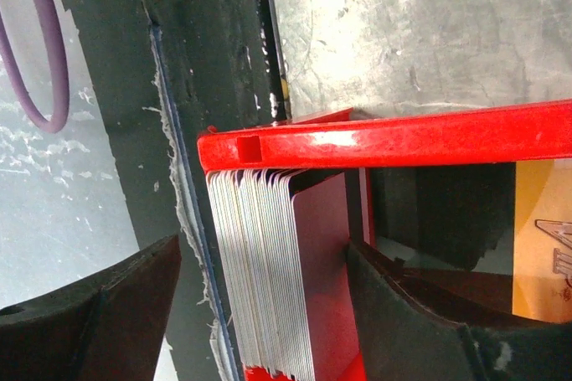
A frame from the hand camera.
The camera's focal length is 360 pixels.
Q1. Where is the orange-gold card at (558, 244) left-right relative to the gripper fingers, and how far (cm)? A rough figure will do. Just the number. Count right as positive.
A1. +11

